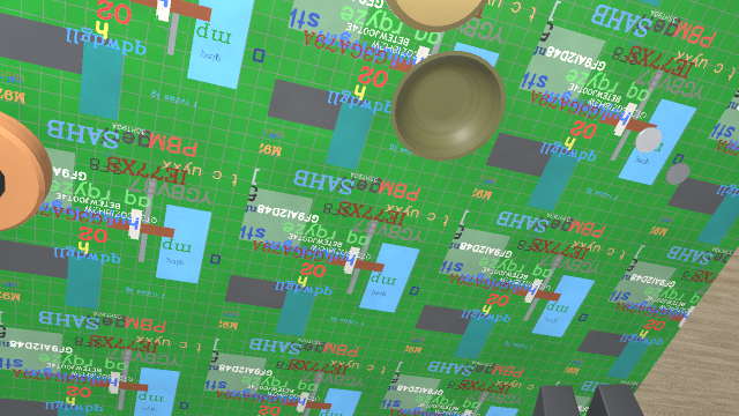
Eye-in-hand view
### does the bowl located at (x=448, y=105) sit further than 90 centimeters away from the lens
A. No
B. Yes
A. No

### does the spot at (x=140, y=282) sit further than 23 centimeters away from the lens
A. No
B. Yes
B. Yes

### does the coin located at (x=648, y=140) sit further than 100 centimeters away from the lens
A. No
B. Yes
A. No

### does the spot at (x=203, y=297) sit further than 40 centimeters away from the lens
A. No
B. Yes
B. Yes

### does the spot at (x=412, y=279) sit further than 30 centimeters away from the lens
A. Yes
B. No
A. Yes

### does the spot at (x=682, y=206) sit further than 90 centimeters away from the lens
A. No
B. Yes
A. No

